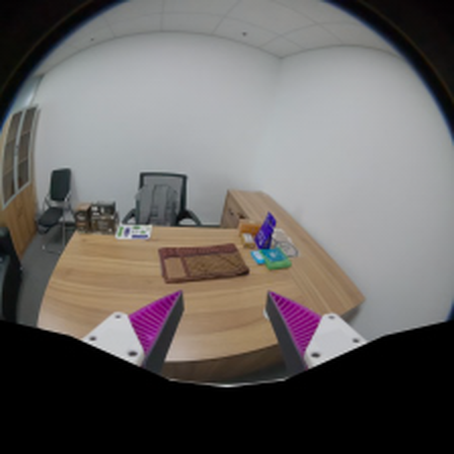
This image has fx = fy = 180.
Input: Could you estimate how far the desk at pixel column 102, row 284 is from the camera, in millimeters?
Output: Approximately 517 mm
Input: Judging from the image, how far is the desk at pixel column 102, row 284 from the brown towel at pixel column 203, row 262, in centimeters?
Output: Approximately 44.4 cm
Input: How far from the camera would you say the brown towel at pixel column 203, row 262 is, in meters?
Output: Approximately 0.755 m
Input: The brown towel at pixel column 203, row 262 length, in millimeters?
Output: Approximately 368 mm
